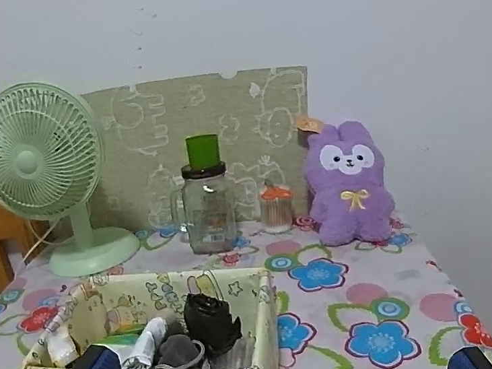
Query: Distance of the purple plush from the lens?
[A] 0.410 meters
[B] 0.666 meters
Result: B
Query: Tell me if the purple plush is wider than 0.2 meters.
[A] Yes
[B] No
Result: B
